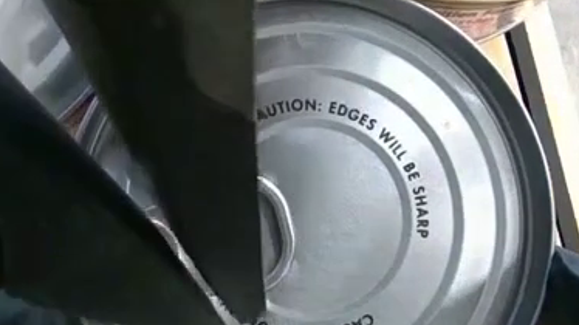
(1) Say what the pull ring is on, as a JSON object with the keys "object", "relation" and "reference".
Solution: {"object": "pull ring", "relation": "on", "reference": "silver can lid"}
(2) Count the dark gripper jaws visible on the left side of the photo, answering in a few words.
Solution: Two
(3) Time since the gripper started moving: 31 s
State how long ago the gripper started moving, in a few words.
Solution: 31 s
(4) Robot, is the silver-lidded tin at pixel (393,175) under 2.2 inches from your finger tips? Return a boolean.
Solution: True
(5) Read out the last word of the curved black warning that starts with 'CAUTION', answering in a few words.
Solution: SHARP
